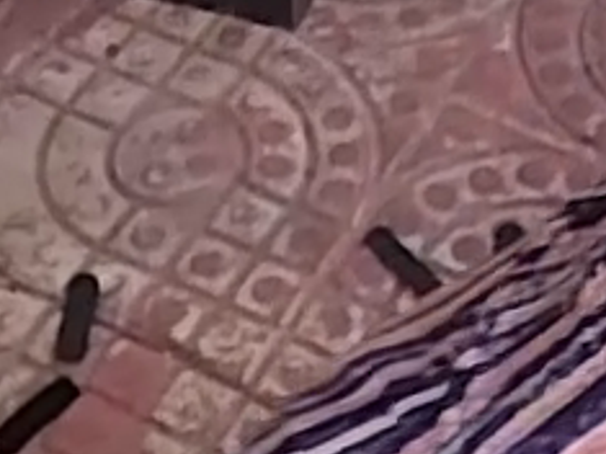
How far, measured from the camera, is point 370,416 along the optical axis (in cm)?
35.5

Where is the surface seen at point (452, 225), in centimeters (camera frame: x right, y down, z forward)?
(9.0, -0.1, 92.2)

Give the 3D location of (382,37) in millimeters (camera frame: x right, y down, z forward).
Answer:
(54, -129, 1043)

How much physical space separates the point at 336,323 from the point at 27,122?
0.850 feet

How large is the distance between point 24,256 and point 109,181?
76 millimetres

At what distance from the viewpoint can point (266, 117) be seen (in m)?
0.992

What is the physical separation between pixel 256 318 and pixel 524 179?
0.635ft

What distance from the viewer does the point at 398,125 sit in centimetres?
98.0

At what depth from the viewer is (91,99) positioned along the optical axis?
1.003 metres

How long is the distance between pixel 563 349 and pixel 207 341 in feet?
1.893

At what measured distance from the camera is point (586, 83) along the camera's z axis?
1.010 metres

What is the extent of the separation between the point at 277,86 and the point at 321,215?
0.389 ft

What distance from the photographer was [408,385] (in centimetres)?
34.7

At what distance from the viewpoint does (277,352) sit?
0.868 m

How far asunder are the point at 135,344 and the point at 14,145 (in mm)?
183

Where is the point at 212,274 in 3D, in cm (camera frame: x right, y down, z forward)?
(-5.3, 2.8, 90.1)

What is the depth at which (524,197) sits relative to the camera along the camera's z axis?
932mm

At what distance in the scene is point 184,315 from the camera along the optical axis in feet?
2.882
